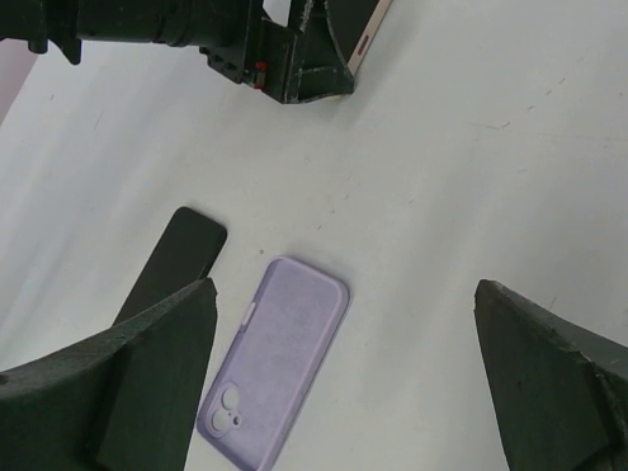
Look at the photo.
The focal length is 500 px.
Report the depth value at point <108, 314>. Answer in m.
0.499 m
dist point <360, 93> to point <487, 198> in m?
0.150 m
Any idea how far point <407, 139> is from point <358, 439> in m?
0.218 m
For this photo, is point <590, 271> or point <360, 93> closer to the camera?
point <590, 271>
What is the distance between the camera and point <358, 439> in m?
0.324 m
